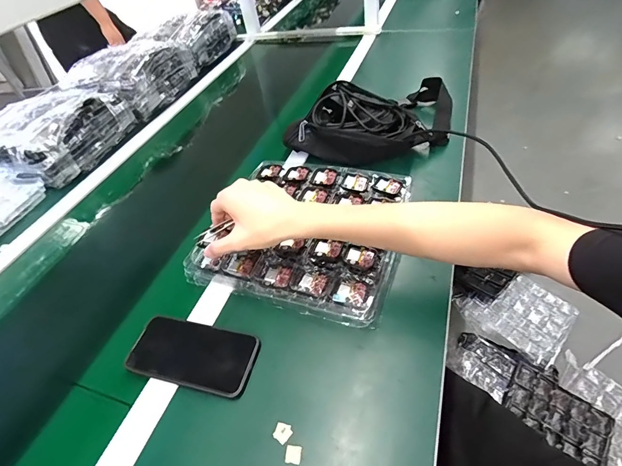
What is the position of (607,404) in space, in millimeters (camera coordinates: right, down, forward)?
(793, 460, 940)

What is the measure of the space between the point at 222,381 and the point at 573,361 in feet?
3.628

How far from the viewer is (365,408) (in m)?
0.383

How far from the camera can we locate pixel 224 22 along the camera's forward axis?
1228 millimetres

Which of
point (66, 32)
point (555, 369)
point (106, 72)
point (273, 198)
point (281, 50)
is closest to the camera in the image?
point (273, 198)

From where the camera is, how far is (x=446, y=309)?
45.6 centimetres

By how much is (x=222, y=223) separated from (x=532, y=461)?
552 mm

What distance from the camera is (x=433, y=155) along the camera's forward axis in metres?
0.681

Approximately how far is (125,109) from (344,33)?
74.0 cm

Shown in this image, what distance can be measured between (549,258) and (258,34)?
1.286m

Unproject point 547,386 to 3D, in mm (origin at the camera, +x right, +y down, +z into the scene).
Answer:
(613, 400, 911)

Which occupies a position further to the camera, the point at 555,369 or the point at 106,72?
the point at 555,369

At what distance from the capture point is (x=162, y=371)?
1.398 ft

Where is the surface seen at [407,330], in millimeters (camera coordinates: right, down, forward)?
(123, 124, 447)

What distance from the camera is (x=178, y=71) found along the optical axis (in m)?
1.042

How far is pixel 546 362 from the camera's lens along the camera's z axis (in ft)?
3.410

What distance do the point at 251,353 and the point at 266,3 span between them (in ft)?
5.118

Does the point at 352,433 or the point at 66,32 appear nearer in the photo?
the point at 352,433

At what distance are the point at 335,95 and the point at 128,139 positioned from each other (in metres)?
0.598

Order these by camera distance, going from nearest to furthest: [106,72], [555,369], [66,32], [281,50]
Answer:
[106,72], [555,369], [281,50], [66,32]

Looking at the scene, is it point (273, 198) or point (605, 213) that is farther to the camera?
point (605, 213)

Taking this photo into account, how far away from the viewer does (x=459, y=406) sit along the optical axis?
586 mm

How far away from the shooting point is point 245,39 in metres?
1.315
